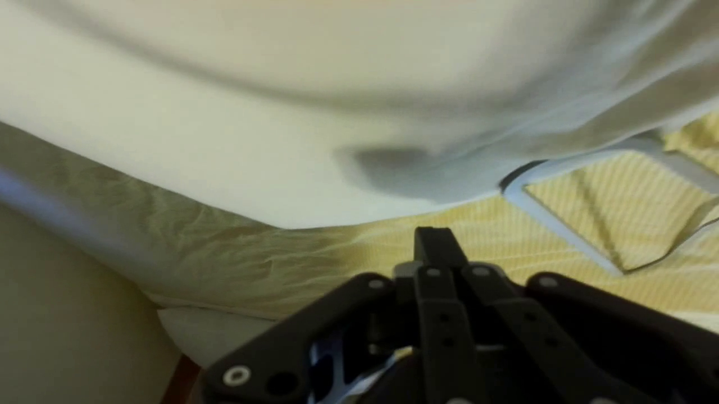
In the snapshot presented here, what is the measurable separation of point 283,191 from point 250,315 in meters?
1.10

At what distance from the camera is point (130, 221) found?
856 millimetres

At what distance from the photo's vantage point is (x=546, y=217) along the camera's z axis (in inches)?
18.02

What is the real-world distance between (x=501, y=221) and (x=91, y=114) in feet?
1.44

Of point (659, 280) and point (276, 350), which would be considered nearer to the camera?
point (276, 350)

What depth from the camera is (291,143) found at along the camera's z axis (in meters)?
0.17

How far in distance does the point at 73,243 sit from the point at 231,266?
0.46m

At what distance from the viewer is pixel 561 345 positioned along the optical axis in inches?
3.46

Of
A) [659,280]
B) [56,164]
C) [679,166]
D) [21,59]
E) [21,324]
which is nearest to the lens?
[21,59]

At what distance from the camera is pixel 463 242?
0.57 meters

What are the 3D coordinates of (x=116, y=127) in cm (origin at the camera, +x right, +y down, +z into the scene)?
(-10.1, -3.2, 17.0)

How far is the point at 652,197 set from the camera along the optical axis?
1.272ft

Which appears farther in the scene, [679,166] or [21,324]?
[21,324]

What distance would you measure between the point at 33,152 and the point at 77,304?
0.60 metres

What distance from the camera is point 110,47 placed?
12.6cm

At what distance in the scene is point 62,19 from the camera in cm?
11.7

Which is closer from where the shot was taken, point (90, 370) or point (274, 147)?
point (274, 147)

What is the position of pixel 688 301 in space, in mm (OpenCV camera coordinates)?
(405, 120, 512)

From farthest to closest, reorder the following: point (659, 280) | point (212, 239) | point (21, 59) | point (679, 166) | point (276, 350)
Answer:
point (212, 239) → point (659, 280) → point (679, 166) → point (21, 59) → point (276, 350)

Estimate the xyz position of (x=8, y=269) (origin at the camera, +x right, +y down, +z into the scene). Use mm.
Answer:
(-829, 154, 967)

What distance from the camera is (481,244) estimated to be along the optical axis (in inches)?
21.99

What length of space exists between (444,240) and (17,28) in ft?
0.49
